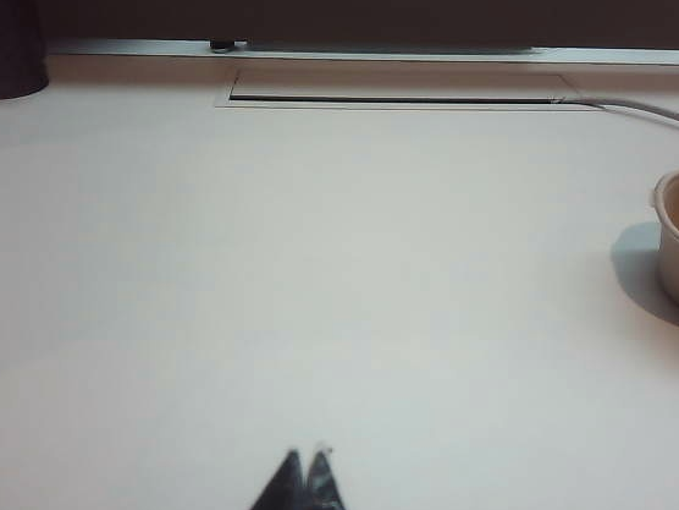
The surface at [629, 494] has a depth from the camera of 22.3 cm.
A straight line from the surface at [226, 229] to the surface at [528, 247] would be 20.3 cm long.
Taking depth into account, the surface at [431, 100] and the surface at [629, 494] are 43.6 cm apart.
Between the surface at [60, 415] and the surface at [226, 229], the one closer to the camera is the surface at [60, 415].
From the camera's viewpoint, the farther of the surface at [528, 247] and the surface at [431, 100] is the surface at [431, 100].
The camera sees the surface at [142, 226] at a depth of 38.1 cm.
